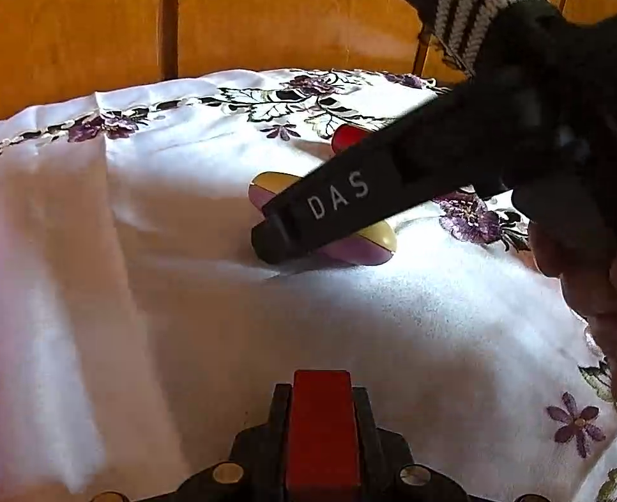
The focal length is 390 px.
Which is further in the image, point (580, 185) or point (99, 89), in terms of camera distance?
point (99, 89)

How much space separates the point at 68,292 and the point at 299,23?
452 millimetres

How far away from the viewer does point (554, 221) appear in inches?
2.91

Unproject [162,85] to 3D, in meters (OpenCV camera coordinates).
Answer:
(-0.150, -0.174, 0.362)

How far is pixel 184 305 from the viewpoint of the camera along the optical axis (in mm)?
148

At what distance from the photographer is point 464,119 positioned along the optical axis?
0.067 meters

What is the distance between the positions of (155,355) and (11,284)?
85 millimetres

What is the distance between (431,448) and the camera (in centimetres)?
11.1

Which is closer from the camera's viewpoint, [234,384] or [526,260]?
[234,384]

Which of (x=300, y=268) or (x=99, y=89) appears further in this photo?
(x=99, y=89)

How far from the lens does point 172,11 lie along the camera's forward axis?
37.6 cm

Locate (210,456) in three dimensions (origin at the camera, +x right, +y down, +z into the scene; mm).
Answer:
(-29, 60, 102)

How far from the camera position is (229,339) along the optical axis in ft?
0.453

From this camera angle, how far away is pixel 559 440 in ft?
0.371

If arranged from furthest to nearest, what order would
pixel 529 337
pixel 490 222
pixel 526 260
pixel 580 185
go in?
1. pixel 490 222
2. pixel 526 260
3. pixel 529 337
4. pixel 580 185

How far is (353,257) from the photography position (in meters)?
0.168

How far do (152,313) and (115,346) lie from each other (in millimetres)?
21

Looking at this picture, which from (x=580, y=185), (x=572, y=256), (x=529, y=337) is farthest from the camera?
(x=529, y=337)

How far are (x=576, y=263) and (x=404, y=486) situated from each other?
0.078 m

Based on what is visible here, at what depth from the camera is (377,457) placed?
2.96 inches

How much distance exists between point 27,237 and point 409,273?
0.635 feet

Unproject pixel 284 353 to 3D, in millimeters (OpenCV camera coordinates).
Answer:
(-9, 36, 136)

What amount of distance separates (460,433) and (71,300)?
0.158 meters
